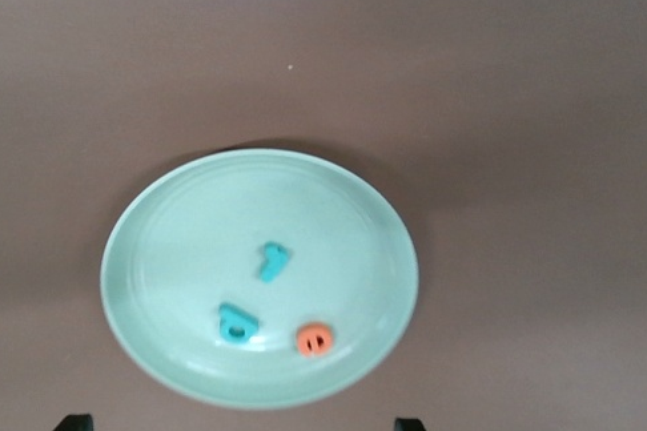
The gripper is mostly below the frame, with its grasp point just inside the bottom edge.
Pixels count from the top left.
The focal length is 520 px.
Prompt: how to center the jaws on the blue plate at (248, 246)? left or right, up or down, how much
Measure in mm. Write numbers in words.
Response: Left: ten millimetres, then up: thirty-seven millimetres

Prompt: Along the direction of approach, how far does the blue plate at (248, 246) lie ahead of the tips, in mm? Write numbers in words.
Response: One hundred seventy-six millimetres

